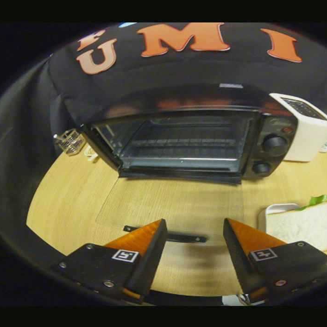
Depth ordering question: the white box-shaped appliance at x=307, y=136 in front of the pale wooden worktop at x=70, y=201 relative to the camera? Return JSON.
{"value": true}
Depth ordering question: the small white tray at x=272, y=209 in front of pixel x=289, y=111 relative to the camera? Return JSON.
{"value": false}
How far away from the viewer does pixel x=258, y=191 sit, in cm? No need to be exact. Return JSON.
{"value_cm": 26}
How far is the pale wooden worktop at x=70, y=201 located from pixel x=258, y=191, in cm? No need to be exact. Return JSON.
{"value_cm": 52}
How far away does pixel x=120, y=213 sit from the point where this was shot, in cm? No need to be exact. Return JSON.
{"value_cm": 33}
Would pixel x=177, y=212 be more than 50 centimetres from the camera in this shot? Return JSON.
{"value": false}
